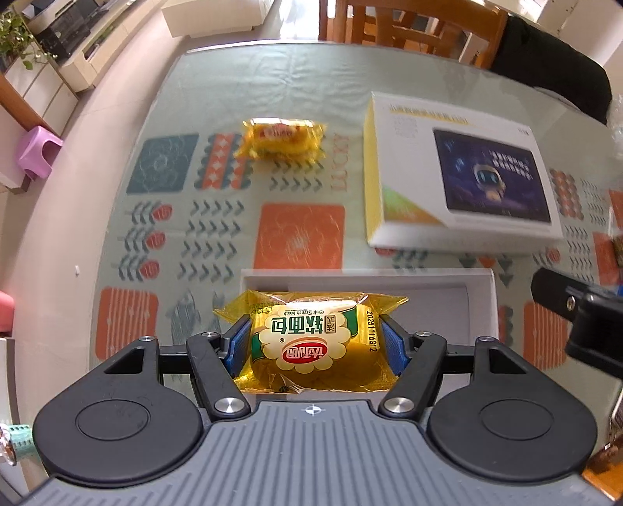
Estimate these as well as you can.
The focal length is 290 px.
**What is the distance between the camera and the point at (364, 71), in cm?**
Roughly 42.0 centimeters.

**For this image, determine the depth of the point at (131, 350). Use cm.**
Estimated at 8.0 centimeters.

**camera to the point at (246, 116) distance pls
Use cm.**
The depth is 38.8 centimeters.

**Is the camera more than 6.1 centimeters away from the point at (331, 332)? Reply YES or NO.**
YES

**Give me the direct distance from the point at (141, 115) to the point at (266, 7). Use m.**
Around 1.122 meters.

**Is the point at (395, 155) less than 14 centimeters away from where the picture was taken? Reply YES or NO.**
NO

